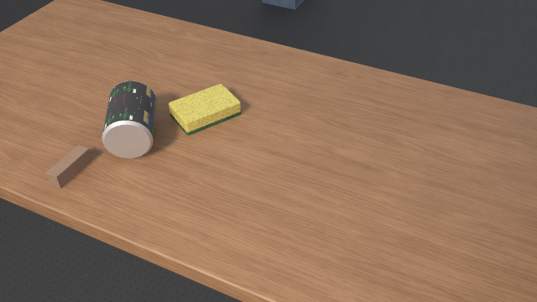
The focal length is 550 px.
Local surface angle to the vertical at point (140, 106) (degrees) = 55
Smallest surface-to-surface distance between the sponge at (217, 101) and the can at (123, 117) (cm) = 2.0
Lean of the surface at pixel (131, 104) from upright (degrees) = 77
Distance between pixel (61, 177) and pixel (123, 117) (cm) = 12.2
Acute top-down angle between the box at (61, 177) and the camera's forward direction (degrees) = 28
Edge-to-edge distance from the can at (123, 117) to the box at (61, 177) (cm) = 2.3
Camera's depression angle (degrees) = 42
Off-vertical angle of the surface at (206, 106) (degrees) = 90
